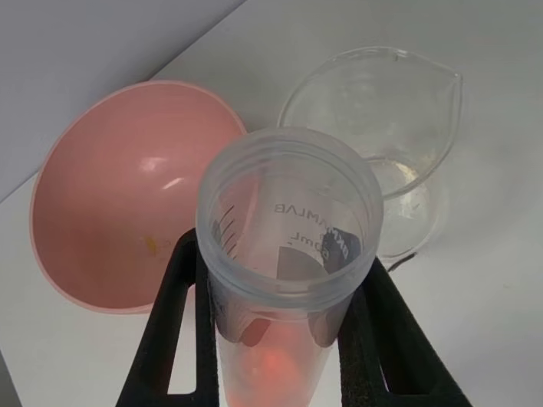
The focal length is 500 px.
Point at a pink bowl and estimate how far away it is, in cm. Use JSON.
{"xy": [132, 155], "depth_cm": 35.5}
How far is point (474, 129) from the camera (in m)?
0.32
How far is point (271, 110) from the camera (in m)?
0.37
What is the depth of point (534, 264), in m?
0.28
